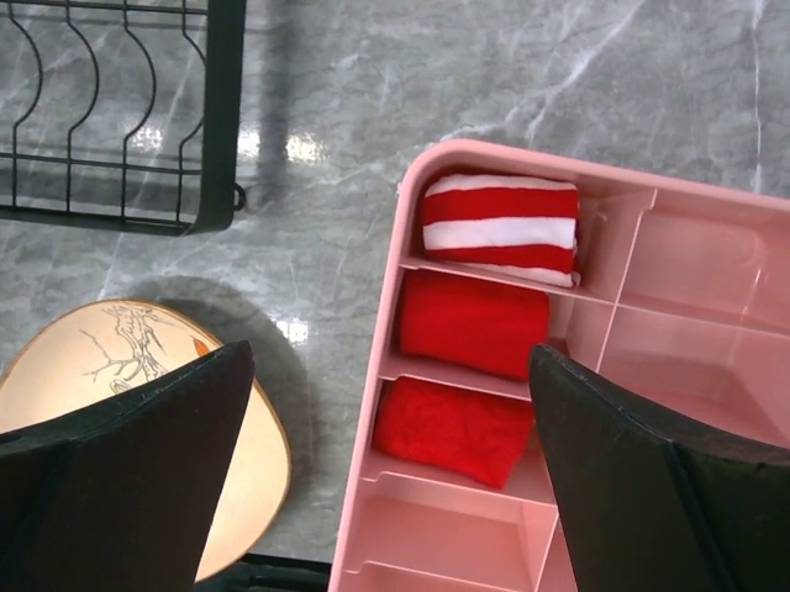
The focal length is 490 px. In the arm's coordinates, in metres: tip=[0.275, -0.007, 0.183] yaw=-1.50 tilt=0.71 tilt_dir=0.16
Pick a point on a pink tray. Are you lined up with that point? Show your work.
Pink tray: pixel (675, 313)
Spot straight below the gripper: (413, 292)
Gap right in the picture ≈ 0.144 m
Gap up in the picture ≈ -0.011 m
Picture right, in the arm's axes = (cos(yaw), sin(yaw)) = (cos(-1.50), sin(-1.50)) = (0.071, -0.997)
Picture up, in the arm's axes = (-sin(yaw), cos(yaw)) = (0.997, 0.071)
Move = gap right × picture right + gap up × picture up = 0.144 × (0.071, -0.997) + (-0.011) × (0.997, 0.071) = (-0.001, -0.144) m
Goal = tip + move = (0.275, -0.007) + (-0.001, -0.144) = (0.274, -0.151) m
Length of the move = √((-0.001)² + (-0.144)²) = 0.144 m
Lined up (within 0.02 m)? 0.144 ≥ 0.02, so no
